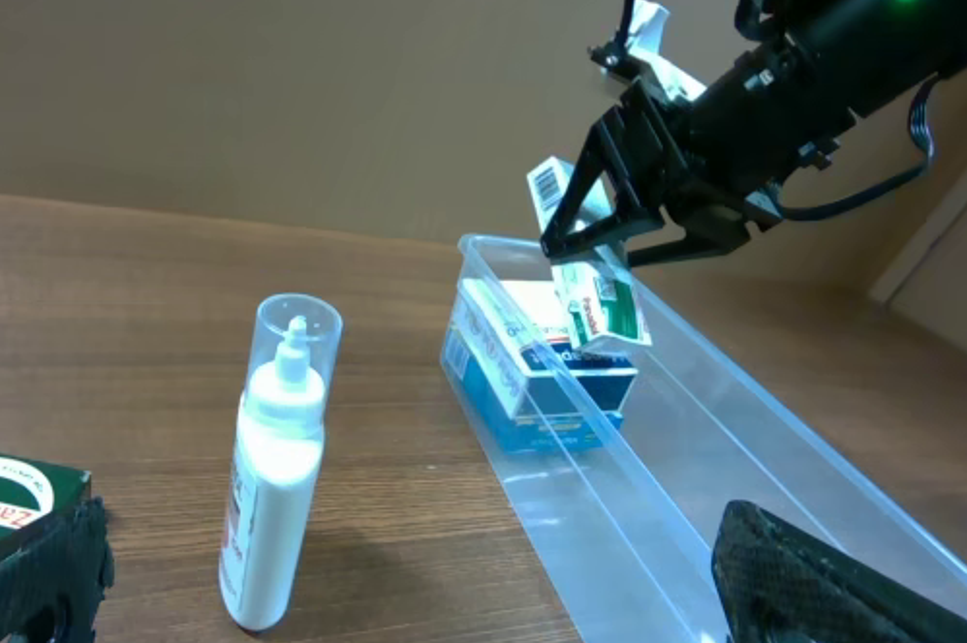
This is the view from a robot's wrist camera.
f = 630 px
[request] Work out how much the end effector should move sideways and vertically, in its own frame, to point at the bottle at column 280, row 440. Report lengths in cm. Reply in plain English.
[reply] In the gripper's frame, pointing the fingers straight at the bottle at column 280, row 440 calls for a shift of 5 cm to the left and 6 cm down.
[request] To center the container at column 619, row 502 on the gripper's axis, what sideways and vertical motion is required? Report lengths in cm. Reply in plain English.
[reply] The in-plane displacement from the gripper axis to the container at column 619, row 502 amounts to 9 cm to the right and 12 cm down.
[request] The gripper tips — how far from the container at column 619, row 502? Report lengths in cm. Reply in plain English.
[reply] Estimated at 20 cm.
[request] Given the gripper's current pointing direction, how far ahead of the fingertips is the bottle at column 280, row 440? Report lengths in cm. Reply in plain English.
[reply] Roughly 10 cm.
